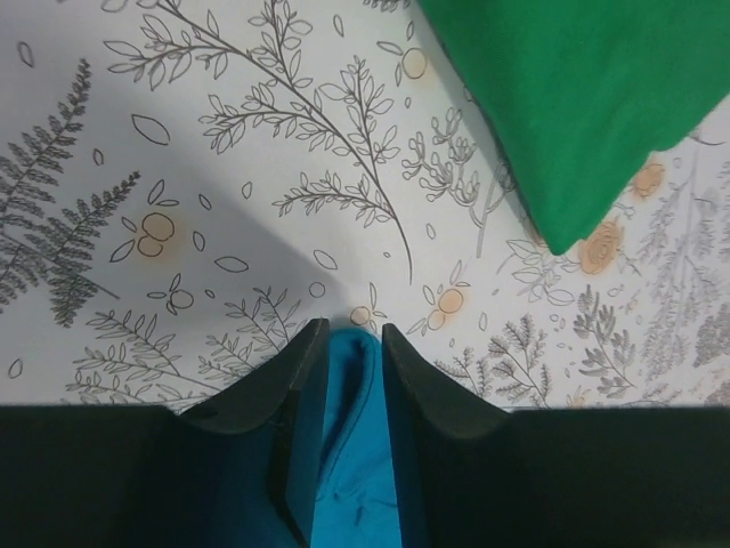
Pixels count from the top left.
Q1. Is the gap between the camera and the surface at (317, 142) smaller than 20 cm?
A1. Yes

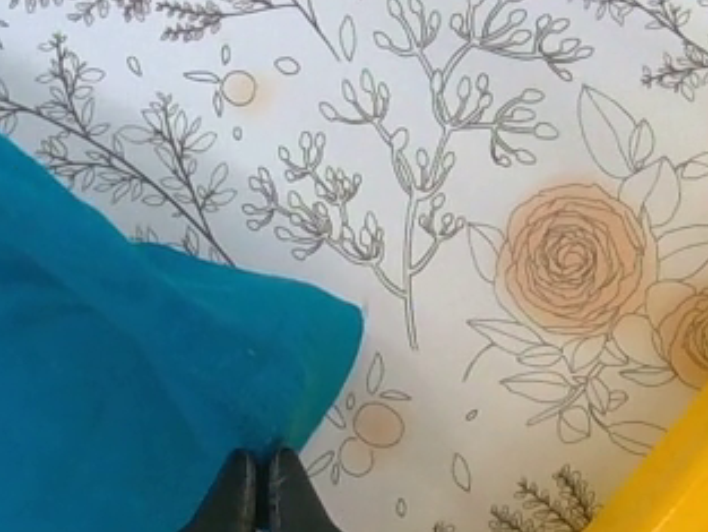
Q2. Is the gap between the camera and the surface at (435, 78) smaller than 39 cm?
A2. Yes

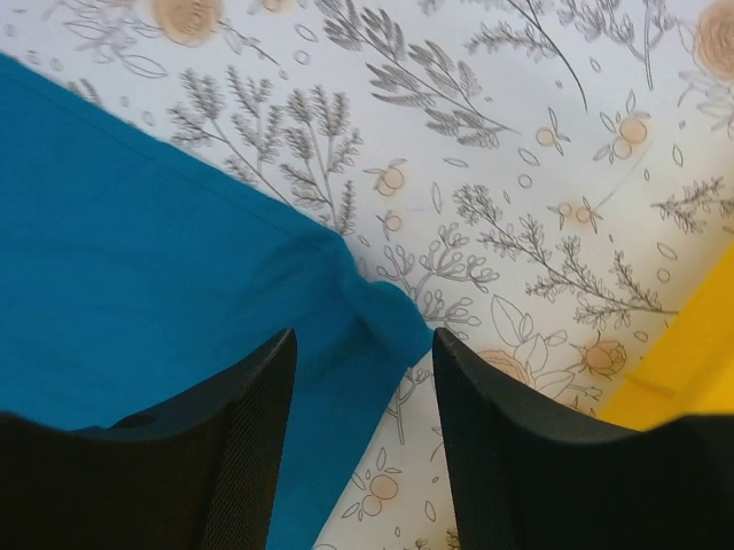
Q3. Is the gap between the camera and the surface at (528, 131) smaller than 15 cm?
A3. No

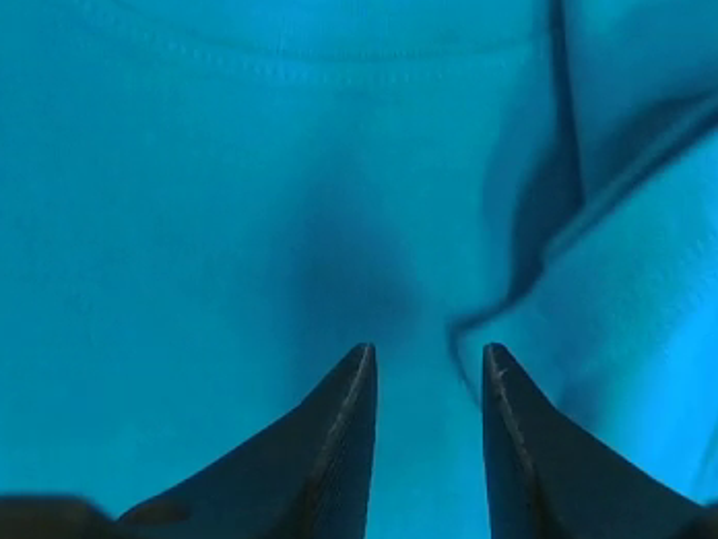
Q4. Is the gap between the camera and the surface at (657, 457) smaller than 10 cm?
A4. No

